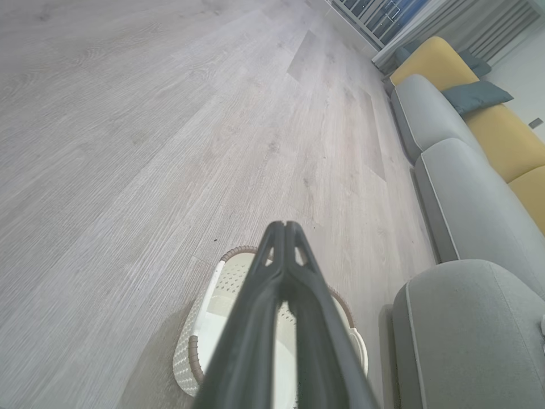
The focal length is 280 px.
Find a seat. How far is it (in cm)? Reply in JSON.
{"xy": [470, 335], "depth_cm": 58.8}
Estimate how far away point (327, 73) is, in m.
2.04
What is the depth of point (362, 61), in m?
3.25
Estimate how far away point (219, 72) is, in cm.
109.6
